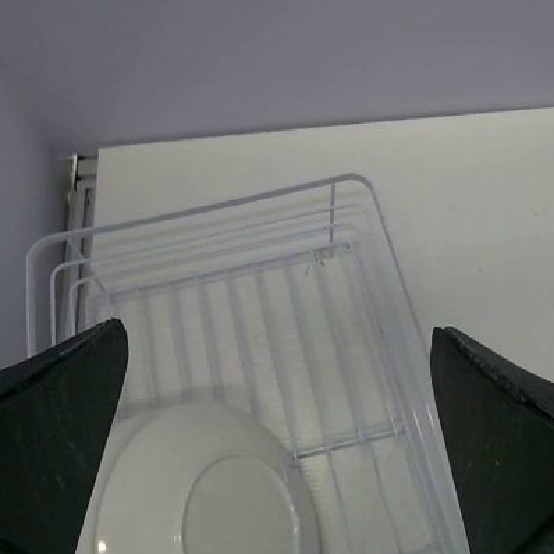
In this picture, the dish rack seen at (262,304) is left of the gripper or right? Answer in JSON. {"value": "left"}
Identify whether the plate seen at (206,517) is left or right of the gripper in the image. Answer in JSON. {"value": "left"}
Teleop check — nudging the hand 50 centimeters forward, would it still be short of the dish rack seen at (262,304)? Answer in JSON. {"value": false}
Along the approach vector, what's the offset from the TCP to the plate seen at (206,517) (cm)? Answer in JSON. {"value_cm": 1.5}
